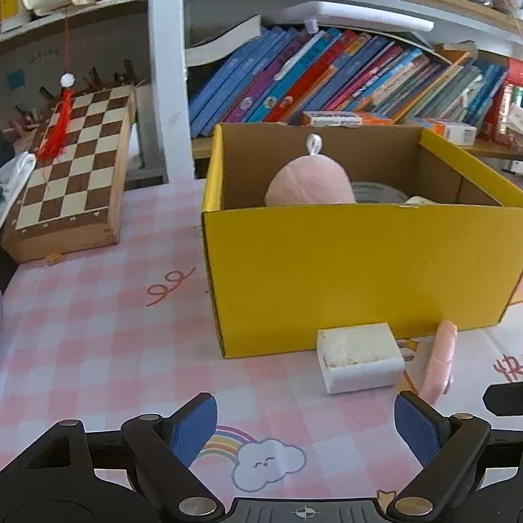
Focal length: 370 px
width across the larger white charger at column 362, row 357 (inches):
2
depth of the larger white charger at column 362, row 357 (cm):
24
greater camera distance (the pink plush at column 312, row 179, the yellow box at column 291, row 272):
pink plush
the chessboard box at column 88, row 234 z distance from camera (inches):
14
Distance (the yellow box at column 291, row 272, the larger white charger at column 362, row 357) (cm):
7
